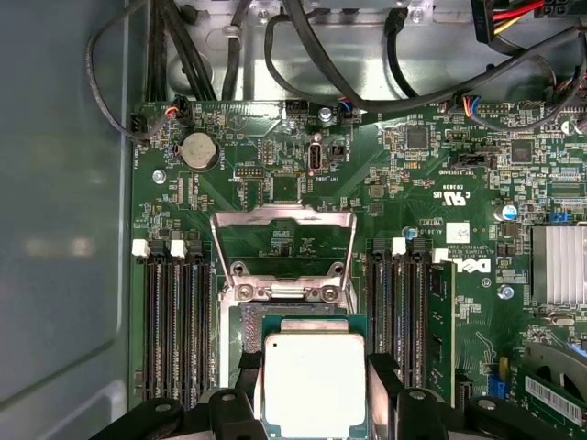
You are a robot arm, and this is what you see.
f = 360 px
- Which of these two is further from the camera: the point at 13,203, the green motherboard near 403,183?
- the green motherboard near 403,183
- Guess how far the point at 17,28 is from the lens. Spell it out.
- five inches
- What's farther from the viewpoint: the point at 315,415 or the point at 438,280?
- the point at 438,280
